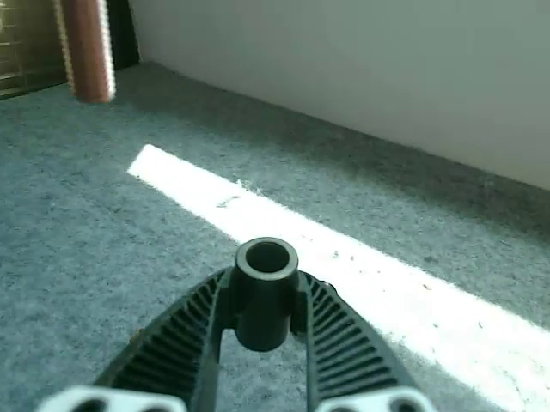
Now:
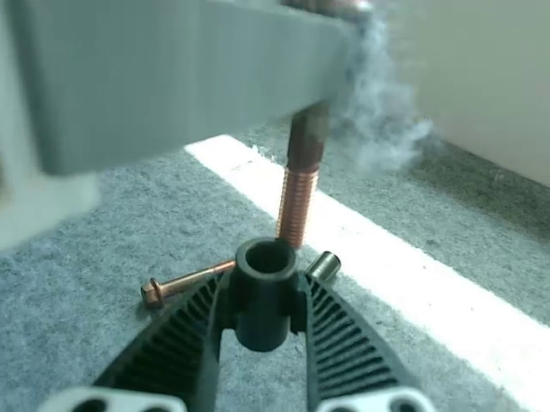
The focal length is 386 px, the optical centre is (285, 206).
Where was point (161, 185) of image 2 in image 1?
[148, 231]
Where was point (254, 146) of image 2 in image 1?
[238, 180]
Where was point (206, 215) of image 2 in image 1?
[195, 257]
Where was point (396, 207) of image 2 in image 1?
[389, 226]
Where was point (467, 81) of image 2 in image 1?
[444, 94]
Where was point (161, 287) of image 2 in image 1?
hidden
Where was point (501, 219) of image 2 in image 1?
[498, 227]
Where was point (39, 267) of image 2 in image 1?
[24, 330]
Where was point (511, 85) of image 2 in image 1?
[489, 92]
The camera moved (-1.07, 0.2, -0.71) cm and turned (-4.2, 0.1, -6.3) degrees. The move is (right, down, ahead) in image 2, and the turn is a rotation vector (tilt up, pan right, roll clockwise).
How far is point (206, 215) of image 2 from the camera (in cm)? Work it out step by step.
In image 1: (195, 257)
Lens distortion: small
With the camera's turn undone = (195, 257) rotated by (4.2, -0.1, 6.3) degrees = (191, 218)
Parallax in x = 191 - 206 = -15 px
Pixels from centre = 191 - 285 = -94 px
Depth = (focal length · move right - pixels from centre · move ahead) / parallax = (386 · (-1.07) - (-94) · (-0.71)) / (-15) = (-413.02 - 66.74) / (-15) = -479.76 / (-15) = 32.0 cm
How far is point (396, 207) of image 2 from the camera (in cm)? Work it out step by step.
In image 1: (389, 226)
Lens distortion: small
With the camera's turn undone = (389, 226) rotated by (4.2, -0.1, 6.3) degrees = (387, 209)
Parallax in x = 387 - 396 = -9 px, too small to triangulate
Estimated depth ≈ 35.6 cm
